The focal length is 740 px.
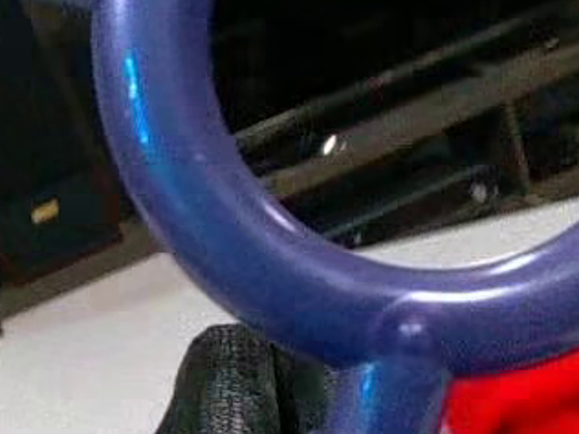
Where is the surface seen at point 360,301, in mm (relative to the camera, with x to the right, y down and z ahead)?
(5, 6, 56)

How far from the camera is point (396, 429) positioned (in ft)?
0.184

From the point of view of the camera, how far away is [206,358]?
7.9 centimetres

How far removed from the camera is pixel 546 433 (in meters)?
0.286

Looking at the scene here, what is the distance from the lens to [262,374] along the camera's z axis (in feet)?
0.247

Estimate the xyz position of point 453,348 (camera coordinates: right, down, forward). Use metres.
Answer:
(0.012, 0.010, 0.057)

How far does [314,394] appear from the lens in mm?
77

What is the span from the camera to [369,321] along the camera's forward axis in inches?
2.21

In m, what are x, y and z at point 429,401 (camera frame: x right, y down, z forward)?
(0.011, 0.014, 0.057)

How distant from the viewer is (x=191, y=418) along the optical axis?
69 millimetres

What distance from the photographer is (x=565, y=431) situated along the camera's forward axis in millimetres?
282

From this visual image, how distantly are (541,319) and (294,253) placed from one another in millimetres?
20

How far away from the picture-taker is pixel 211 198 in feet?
0.187
